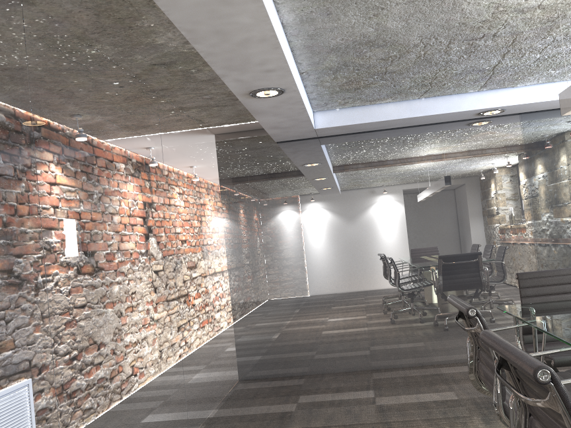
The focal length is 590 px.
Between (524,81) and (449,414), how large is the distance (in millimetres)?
2470

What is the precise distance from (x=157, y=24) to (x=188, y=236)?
1728 millimetres

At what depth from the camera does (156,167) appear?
3.54 metres

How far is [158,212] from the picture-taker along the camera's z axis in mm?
3482

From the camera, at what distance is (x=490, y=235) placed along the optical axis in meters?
4.84

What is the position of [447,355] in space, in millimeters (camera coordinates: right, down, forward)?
(1349, 1178, 4839)

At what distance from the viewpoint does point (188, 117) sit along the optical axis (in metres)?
4.37

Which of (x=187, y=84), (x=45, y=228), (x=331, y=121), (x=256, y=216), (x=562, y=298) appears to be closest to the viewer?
(x=45, y=228)

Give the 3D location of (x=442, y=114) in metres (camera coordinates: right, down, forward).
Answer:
(1.23, -0.78, 4.56)

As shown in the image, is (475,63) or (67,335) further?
(475,63)

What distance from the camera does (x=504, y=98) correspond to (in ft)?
14.7

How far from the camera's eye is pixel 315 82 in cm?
380

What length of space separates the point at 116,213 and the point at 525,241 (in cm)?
341

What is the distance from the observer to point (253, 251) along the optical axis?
5.08 m

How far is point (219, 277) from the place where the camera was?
15.7 feet

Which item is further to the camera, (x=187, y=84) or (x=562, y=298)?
(x=187, y=84)

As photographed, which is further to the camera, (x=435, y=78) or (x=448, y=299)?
(x=435, y=78)

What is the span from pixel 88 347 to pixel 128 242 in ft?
2.23

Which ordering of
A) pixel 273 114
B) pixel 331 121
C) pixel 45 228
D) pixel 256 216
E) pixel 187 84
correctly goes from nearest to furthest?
pixel 45 228, pixel 187 84, pixel 273 114, pixel 331 121, pixel 256 216

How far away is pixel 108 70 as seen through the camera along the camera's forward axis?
9.72ft

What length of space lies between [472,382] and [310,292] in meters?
2.57

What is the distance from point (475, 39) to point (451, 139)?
1.72 meters

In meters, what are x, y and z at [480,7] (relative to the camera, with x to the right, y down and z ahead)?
(0.93, -0.98, 2.78)
